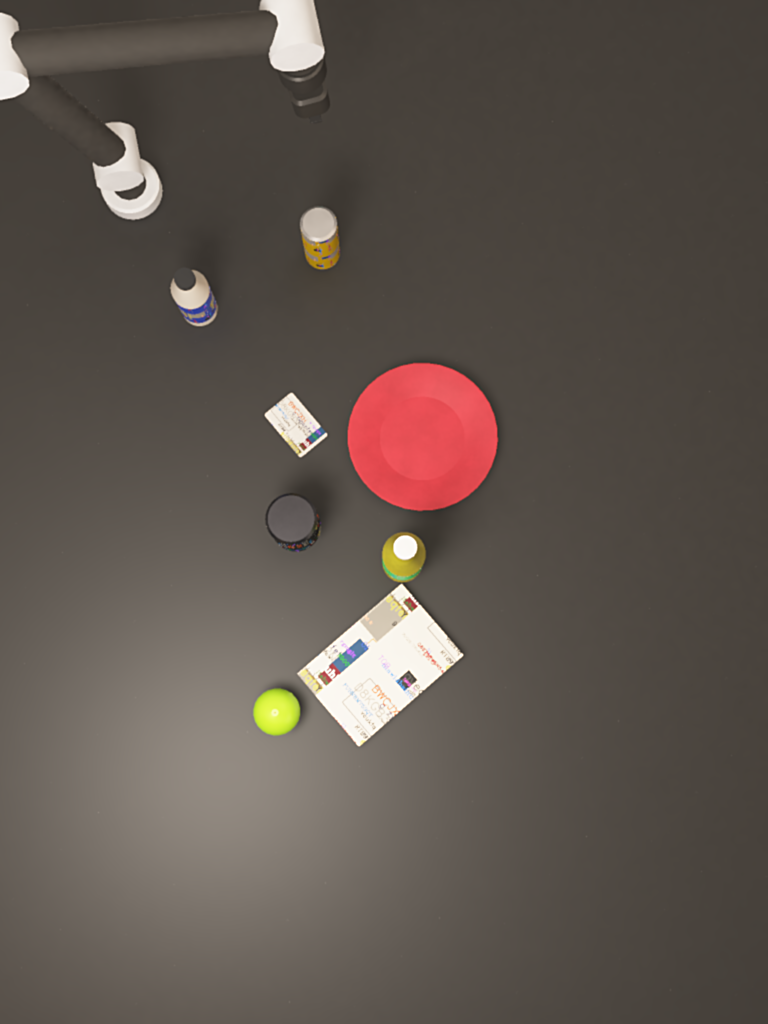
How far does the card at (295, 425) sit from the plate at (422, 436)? About 0.6 ft apart.
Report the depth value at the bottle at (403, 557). Estimated at 5.4 ft.
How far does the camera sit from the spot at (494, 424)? It's 6.2 ft away.
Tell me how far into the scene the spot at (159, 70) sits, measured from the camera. Roughly 6.5 ft from the viewpoint.
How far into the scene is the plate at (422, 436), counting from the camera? About 6.2 ft from the camera.
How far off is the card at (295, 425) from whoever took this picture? 6.2 ft or so.
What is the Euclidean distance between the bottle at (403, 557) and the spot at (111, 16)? ~3.3 ft
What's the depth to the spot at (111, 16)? Depth: 6.5 ft.
